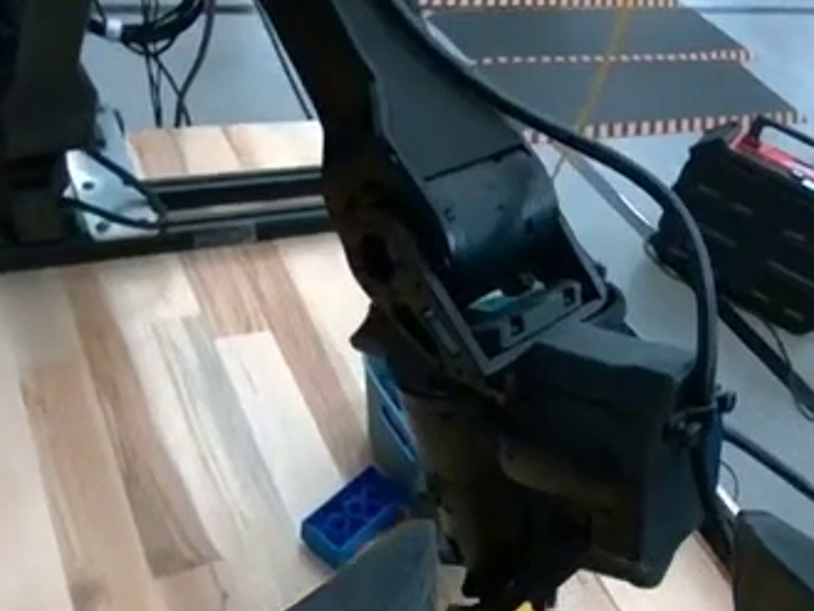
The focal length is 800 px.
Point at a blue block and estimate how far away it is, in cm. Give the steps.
Position in the image: (362, 510)
Opposite edges: (312, 552), (396, 482)
Apparent span = √((396 - 312)² + (552 - 482)²) = 109 px
Physical span ≈ 7.1 cm
Distance from the camera = focal length × physical span / apparent span = 800 × 7.1 / 109 = 52.1 cm
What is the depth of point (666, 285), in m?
2.389
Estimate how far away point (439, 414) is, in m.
0.320
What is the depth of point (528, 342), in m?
0.291
